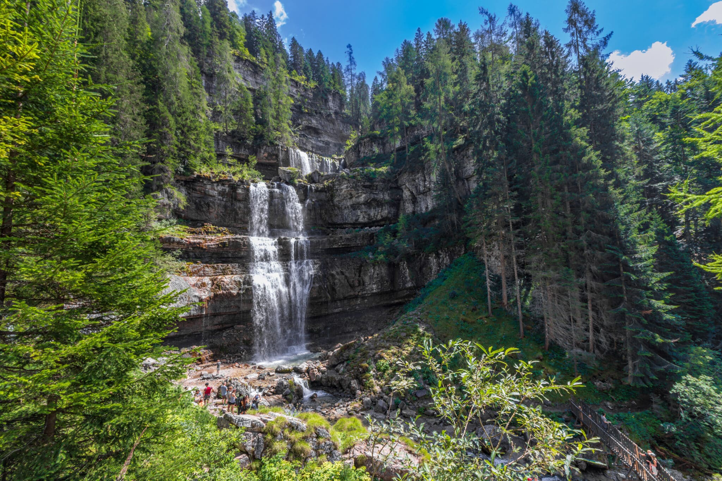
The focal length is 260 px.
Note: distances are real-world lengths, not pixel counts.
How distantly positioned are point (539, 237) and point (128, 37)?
4197 centimetres

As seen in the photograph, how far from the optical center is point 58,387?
11.0 feet

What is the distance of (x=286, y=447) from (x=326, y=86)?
72.7m

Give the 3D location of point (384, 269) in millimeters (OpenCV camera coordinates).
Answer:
(2742, 3381, 29828)

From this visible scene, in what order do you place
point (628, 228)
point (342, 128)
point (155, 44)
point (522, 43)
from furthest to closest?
1. point (342, 128)
2. point (522, 43)
3. point (155, 44)
4. point (628, 228)

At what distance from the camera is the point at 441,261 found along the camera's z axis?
28828 mm

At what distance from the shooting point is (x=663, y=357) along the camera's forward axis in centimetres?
1512

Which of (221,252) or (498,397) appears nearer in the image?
(498,397)

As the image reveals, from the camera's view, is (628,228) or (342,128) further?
(342,128)

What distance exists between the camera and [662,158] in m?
24.5

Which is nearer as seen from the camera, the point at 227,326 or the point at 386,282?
the point at 227,326

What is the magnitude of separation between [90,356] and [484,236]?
74.8 feet

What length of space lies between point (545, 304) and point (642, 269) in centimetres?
552

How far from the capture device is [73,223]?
159 inches

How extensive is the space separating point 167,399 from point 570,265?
23423mm

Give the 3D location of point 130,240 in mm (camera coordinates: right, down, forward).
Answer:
(-4304, -7, 4758)

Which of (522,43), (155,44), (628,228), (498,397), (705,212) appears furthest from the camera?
(522,43)

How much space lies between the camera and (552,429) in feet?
10.1

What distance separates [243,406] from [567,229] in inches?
939

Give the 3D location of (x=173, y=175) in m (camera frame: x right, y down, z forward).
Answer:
(-19.30, -6.70, 26.22)

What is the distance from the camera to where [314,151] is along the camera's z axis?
56.6 m

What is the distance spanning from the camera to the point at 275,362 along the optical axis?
888 inches

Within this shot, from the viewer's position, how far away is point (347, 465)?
26.1 ft
